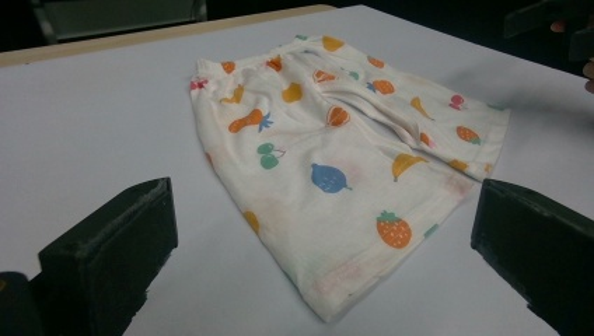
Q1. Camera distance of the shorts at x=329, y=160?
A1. 0.243m

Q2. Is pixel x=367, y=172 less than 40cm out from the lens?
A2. yes

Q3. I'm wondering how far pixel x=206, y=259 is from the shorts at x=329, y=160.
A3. 0.120m

